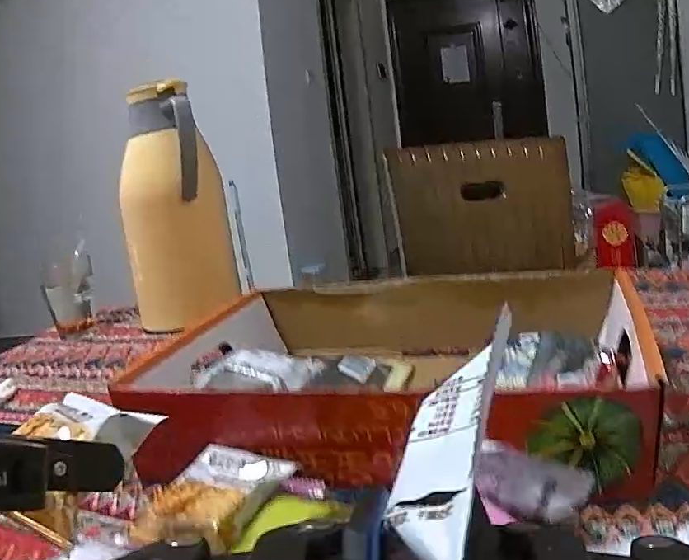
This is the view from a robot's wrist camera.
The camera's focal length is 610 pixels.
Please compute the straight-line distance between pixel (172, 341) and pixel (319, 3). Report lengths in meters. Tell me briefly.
Just about 3.57 m.
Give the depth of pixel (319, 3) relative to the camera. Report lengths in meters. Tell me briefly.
Approximately 3.54 m.
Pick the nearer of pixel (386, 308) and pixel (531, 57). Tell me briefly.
Pixel (386, 308).
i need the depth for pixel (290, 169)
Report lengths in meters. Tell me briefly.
Close to 3.09 m.
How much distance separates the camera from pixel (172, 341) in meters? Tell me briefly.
Close to 0.43 m.
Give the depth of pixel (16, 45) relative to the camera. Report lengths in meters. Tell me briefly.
3.20 m from the camera.
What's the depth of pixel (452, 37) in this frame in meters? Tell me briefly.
4.58 m or so.
